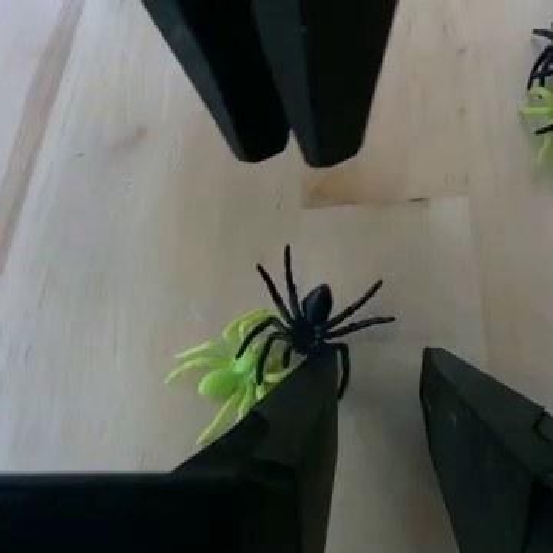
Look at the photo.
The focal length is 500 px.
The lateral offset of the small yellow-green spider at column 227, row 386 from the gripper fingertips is 3.5 cm left.
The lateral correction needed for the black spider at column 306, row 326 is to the left.
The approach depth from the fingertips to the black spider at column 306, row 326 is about 0.6 cm.
